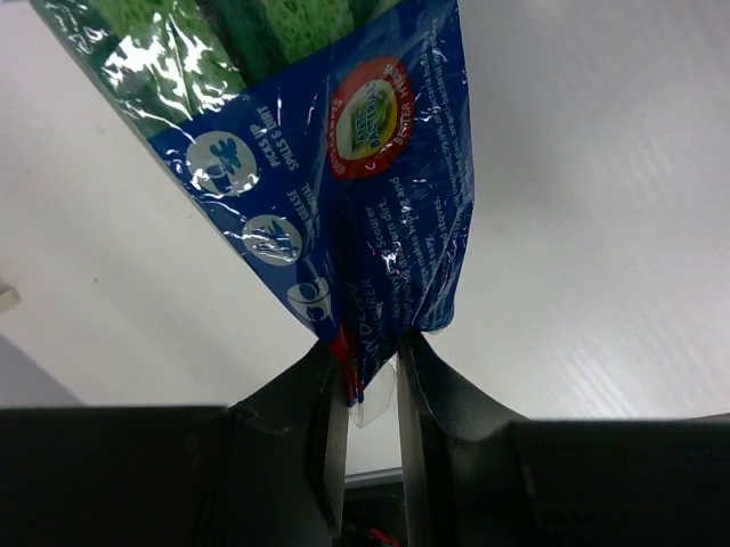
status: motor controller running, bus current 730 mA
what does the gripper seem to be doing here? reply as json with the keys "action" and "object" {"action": "gripping and holding", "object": "blue and green plastic packet"}
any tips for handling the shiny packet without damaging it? pinch it gently and avoid yanking, since the thin plastic wrapper could tear.
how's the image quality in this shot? a bit soft, with glare on the plastic
For this image, determine the depth of the spot at pixel x=289, y=99. Give it in centimetres. The spot at pixel x=289, y=99 lies at roughly 7.1 cm from the camera.
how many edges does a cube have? twelve edges
Of the two, the green sponge pack near x=285, y=137 and the spot at pixel x=583, y=98, which is closest to the camera? Looking at the green sponge pack near x=285, y=137 and the spot at pixel x=583, y=98, the camera sits closer to the green sponge pack near x=285, y=137.
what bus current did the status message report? the status message reported a bus current of 730 mA.
What's the depth to the spot at pixel x=705, y=264? Give it in centimetres. In this image, the depth of the spot at pixel x=705, y=264 is roughly 15.3 cm.
